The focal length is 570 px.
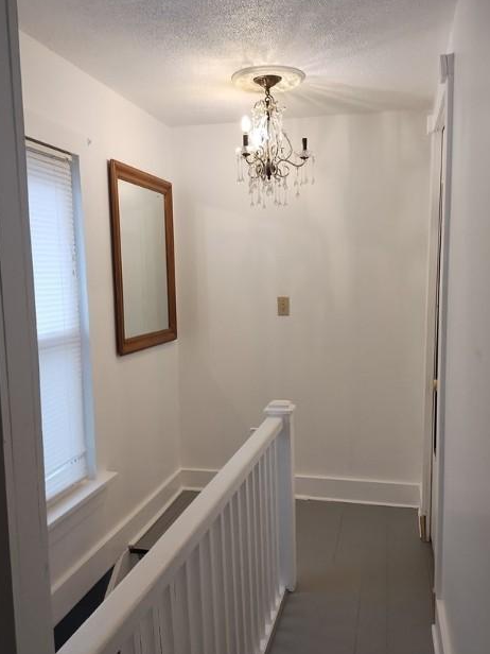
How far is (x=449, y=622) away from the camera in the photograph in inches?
75.9

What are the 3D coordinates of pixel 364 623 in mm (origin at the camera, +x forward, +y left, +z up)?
(2330, -502, -1248)

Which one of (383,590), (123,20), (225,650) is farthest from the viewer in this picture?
(383,590)

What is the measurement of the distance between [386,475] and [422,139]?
6.74 feet

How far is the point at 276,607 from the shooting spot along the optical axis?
2.37m

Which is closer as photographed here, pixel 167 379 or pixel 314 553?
pixel 314 553

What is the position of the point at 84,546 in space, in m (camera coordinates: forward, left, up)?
(2.67, 0.76, -1.04)

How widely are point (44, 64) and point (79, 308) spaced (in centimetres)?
103

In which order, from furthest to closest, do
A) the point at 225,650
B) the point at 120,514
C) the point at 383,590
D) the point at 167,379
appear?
the point at 167,379, the point at 120,514, the point at 383,590, the point at 225,650

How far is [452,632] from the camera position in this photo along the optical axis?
1824 mm

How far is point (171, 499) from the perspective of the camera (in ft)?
12.1

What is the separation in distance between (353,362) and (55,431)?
1.87 m

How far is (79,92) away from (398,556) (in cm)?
275

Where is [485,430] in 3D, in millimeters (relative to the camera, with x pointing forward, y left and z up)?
(1292, -557, -240)

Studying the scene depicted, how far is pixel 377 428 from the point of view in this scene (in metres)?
3.55

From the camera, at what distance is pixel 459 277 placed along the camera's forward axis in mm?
1804

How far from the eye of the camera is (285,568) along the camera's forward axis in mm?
2560

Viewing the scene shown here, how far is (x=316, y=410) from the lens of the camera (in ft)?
12.0

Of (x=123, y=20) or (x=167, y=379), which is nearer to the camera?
(x=123, y=20)

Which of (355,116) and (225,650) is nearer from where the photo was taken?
(225,650)

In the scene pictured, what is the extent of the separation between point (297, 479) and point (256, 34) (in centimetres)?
262

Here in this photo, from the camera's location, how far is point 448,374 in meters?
2.08

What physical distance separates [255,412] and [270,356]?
1.31ft
